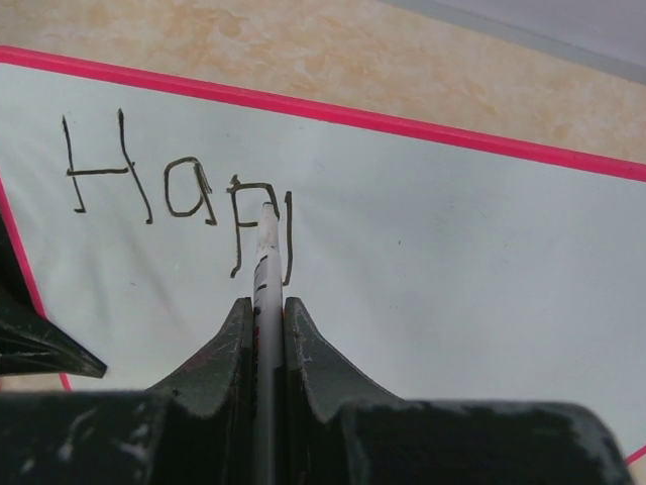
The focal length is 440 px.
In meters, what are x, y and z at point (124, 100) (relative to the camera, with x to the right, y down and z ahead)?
(-0.083, -0.060, 0.177)

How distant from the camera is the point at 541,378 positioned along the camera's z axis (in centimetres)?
27.1

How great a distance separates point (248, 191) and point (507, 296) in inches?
5.62

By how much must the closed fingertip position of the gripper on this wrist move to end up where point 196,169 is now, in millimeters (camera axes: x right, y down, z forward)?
(-41, -55, 48)

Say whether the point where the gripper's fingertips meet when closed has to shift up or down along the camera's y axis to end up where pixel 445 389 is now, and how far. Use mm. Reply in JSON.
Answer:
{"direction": "down", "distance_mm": 72}

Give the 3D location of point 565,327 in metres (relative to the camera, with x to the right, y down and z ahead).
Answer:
(0.130, 0.046, 0.244)

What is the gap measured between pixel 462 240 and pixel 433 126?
60mm

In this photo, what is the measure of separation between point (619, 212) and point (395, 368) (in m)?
0.144

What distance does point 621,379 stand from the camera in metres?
0.268

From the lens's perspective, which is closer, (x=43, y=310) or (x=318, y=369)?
(x=318, y=369)

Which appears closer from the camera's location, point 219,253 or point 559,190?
point 559,190

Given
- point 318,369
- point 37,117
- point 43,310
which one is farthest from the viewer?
point 43,310

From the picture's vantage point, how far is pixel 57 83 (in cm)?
17.3

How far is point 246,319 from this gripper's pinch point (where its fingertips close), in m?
0.037

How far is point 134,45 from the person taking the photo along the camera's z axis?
436mm

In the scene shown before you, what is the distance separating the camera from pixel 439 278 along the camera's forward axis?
0.750 feet

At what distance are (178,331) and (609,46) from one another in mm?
524

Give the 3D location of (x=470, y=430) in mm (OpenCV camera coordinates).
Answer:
(11, 14, 33)

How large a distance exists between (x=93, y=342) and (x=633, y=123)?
0.549m

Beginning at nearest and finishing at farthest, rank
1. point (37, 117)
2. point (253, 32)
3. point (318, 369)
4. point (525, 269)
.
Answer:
point (318, 369), point (37, 117), point (525, 269), point (253, 32)

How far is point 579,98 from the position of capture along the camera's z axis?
1.565ft

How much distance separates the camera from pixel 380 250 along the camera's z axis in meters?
0.219

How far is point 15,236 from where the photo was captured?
0.227 metres

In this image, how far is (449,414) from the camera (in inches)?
1.32

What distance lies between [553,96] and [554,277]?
328 millimetres

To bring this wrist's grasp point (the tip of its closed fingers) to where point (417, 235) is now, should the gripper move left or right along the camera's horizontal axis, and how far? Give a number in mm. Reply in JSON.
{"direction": "right", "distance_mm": 61}

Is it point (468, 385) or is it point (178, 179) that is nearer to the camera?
point (178, 179)
